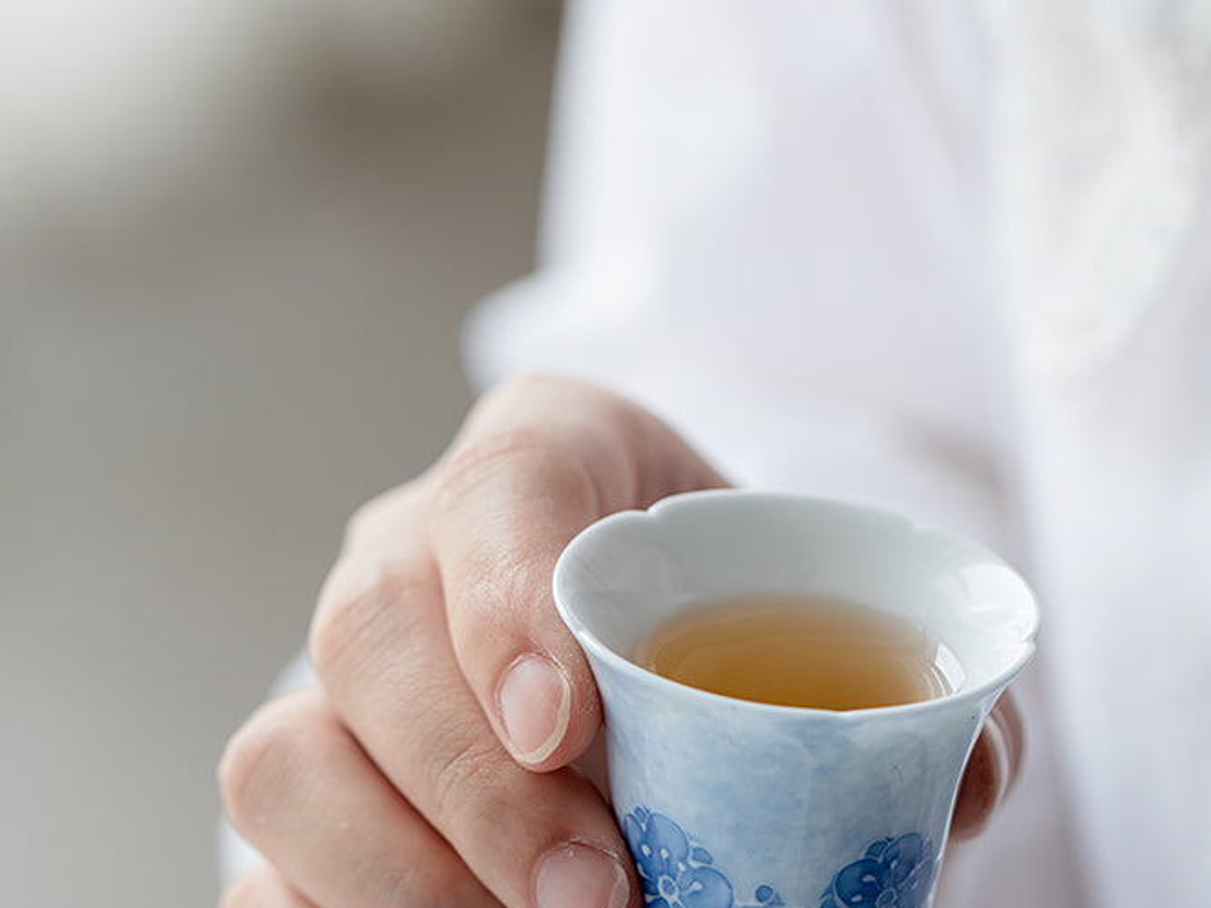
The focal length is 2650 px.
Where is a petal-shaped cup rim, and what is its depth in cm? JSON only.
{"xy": [793, 561], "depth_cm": 34.3}
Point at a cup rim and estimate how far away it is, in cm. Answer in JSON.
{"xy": [811, 503], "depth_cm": 34.1}
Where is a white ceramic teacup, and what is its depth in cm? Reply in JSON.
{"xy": [780, 815], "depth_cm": 32.0}
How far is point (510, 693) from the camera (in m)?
0.337
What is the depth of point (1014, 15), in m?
0.460
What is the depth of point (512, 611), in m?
0.343
